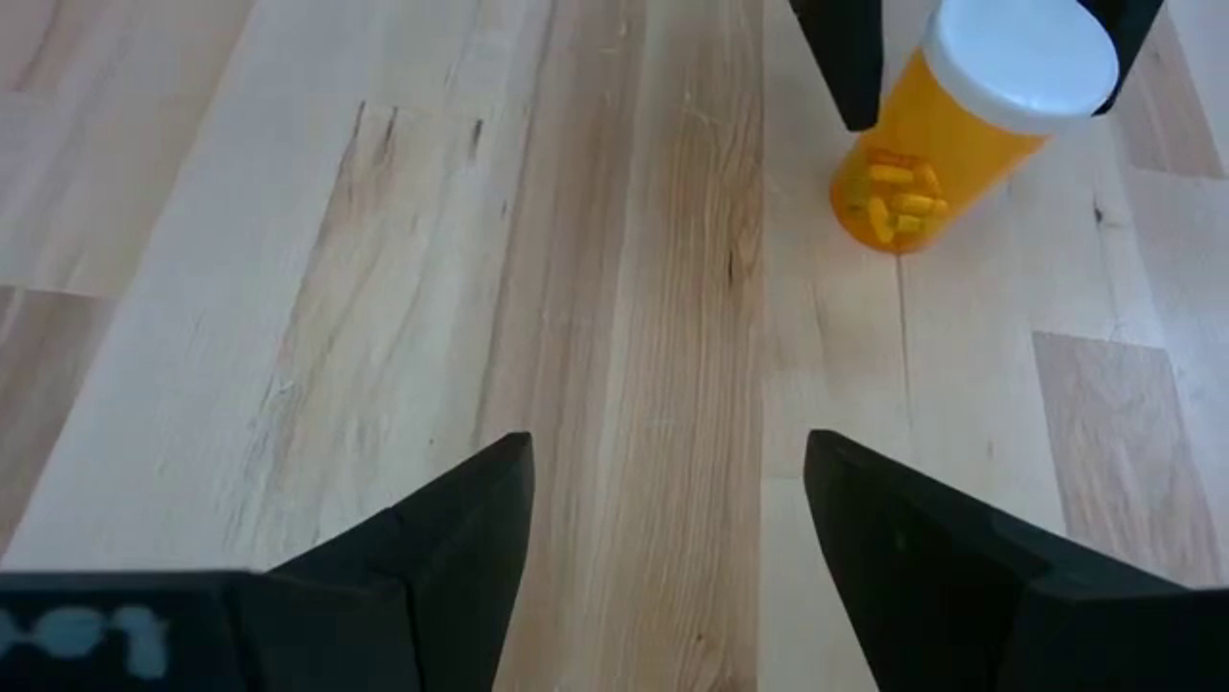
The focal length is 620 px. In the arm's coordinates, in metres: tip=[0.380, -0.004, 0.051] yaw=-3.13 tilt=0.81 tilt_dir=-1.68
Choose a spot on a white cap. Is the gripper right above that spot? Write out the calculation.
White cap: at (1022, 56)
Going straight down, the gripper lands at: (633, 520)
Gap right in the picture ~ 0.080 m
Gap up in the picture ~ 0.092 m
Picture right, in the arm's axes = (cos(yaw), sin(yaw)) = (cos(-3.13), sin(-3.13)) = (-1.000, -0.012)
Picture up, in the arm's axes = (-sin(yaw), cos(yaw)) = (0.012, -1.000)
Move = gap right * picture right + gap up * picture up = 0.080 * (-1.000, -0.012) + 0.092 * (0.012, -1.000) = (-0.079, -0.093) m
Target = tip + move = (0.380, -0.004) + (-0.079, -0.093) = (0.301, -0.097) m
Distance to move = sqrt((-0.079)**2 + (-0.093)**2) = 0.122 m
Lined up (within 0.02 m)? 0.122 >= 0.02, so no
